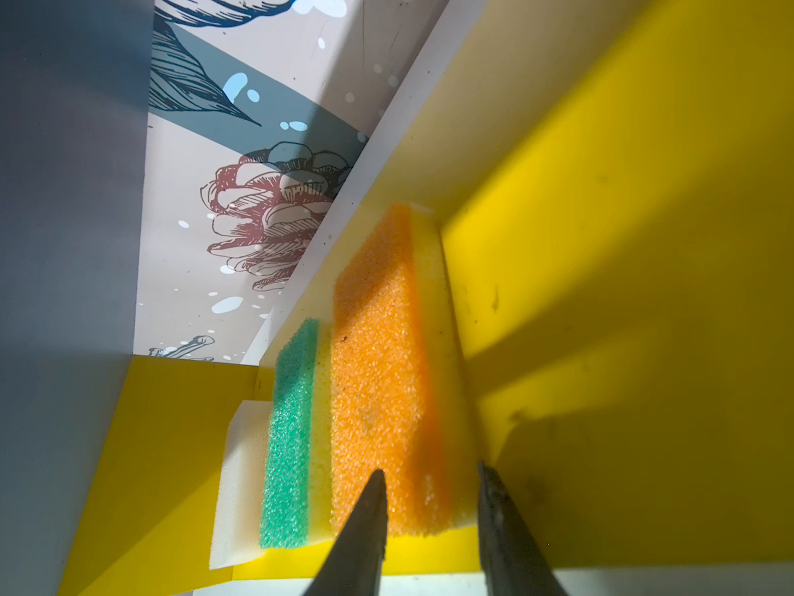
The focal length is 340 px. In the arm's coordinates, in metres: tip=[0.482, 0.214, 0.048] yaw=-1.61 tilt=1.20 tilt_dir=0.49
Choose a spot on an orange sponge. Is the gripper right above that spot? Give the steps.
Orange sponge: at (380, 371)
Spot straight below the gripper: (431, 484)
Gap right in the image ≈ -0.025 m
Gap up in the image ≈ 0.035 m
Image right, in the arm's axes = (cos(yaw), sin(yaw)) = (cos(-1.61), sin(-1.61)) = (-0.039, -0.999)
Image up, in the arm's axes = (-sin(yaw), cos(yaw)) = (0.999, -0.039)
Move = gap right × image right + gap up × image up = -0.025 × (-0.039, -0.999) + 0.035 × (0.999, -0.039) = (0.036, 0.024) m
New position = tip + move = (0.482, 0.214) + (0.036, 0.024) = (0.518, 0.238) m
Length of the move = √(0.036² + 0.024²) = 0.043 m
Lined up (within 0.02 m)? 0.043 ≥ 0.02, so no
